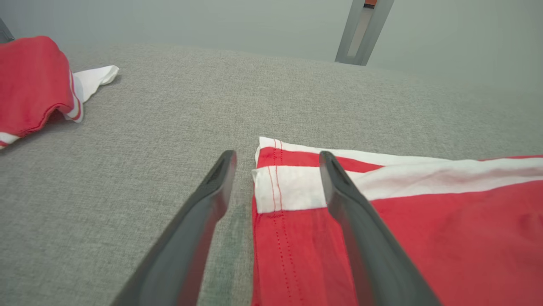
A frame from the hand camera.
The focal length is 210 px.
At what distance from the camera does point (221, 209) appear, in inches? 3.2 in.
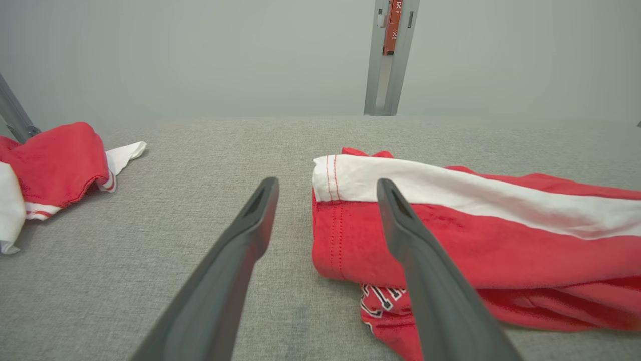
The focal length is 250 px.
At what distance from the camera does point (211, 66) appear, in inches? 23.6 in.
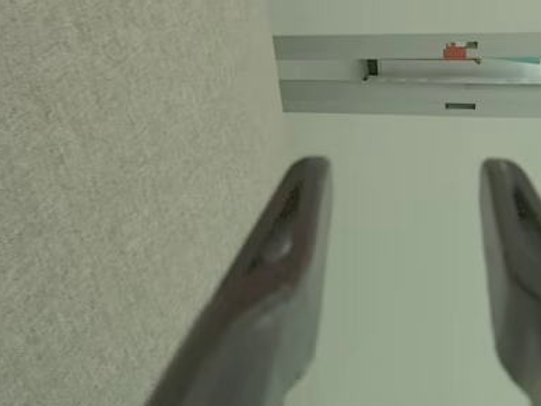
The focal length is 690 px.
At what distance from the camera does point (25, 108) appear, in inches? 8.0 in.
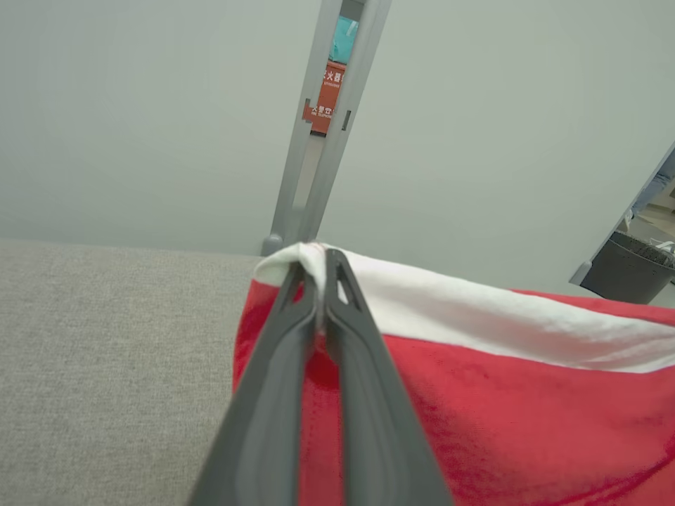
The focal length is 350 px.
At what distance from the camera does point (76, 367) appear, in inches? 7.5 in.
